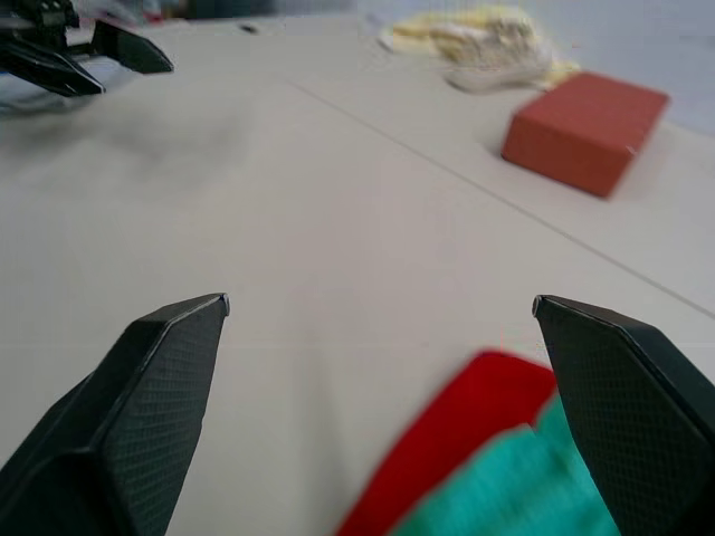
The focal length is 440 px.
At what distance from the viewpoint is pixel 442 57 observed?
0.756m

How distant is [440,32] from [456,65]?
2.79 inches

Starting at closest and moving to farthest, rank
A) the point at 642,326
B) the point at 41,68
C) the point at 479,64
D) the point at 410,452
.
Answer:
the point at 642,326 < the point at 410,452 < the point at 41,68 < the point at 479,64

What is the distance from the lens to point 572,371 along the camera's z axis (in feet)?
0.286

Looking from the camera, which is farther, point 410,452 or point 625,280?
point 625,280

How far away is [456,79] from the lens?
0.695 meters

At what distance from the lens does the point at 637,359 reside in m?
0.067

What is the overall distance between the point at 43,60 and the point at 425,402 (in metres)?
0.357

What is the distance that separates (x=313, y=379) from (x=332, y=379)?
0.034 ft

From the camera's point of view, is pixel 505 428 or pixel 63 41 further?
pixel 63 41

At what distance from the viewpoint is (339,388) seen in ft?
0.767

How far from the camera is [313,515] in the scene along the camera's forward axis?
0.595 feet

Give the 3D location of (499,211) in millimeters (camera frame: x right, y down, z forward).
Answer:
(127, -47, 392)

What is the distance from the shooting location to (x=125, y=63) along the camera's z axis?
36.1cm

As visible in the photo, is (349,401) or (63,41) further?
(63,41)

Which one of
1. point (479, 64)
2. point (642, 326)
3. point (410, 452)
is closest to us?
point (642, 326)

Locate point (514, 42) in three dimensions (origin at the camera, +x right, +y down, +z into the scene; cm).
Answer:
(22.6, -31.8, 62.5)

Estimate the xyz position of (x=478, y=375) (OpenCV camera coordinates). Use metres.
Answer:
(0.067, 0.062, 0.244)

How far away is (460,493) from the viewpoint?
0.612ft

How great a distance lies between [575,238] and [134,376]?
1.248 ft

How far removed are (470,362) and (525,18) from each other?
2.200 feet

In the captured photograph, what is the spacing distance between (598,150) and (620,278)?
0.458 feet

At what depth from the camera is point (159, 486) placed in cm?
6.7
